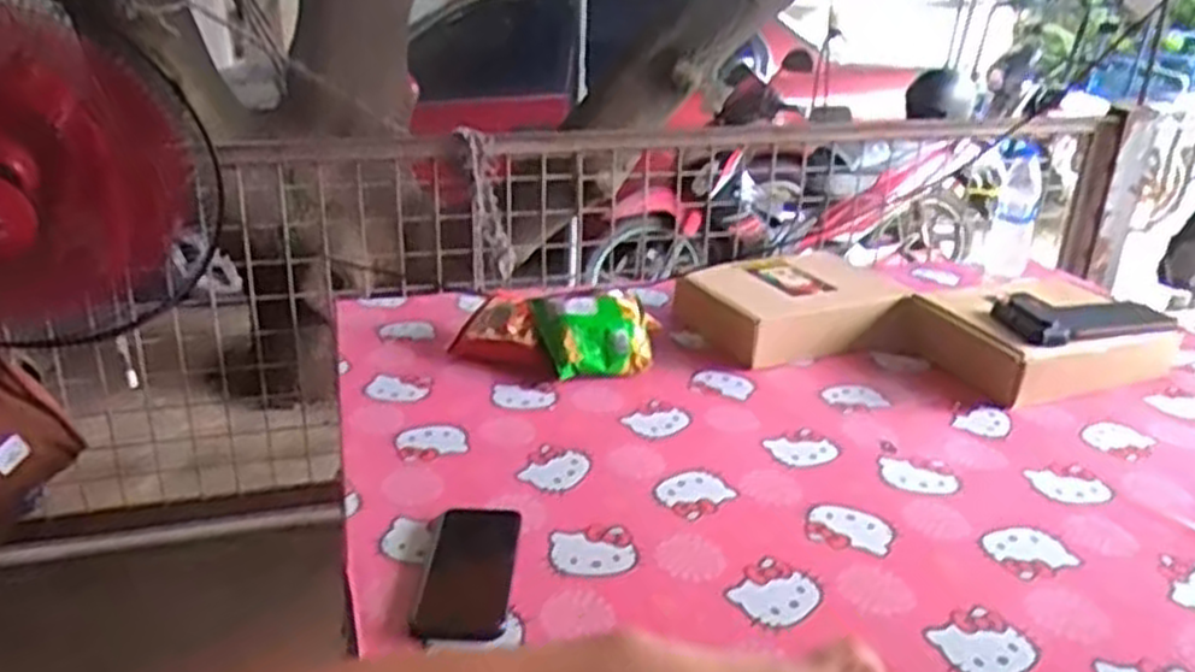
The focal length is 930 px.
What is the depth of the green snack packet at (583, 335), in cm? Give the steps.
Opposite edges: (535, 335), (649, 335)
Physical size across the line of sight: about 14.7 cm
Size in the image = 649 - 535 = 114 px
Depth = focal length * physical size / size in the image = 930 * 14.7 / 114 = 119.9 cm
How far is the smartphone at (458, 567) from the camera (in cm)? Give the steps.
Opposite edges: (464, 508), (464, 642)
Physical size across the line of sight: about 11.9 cm
Size in the image = 642 - 508 = 134 px
Depth = focal length * physical size / size in the image = 930 * 11.9 / 134 = 82.6 cm
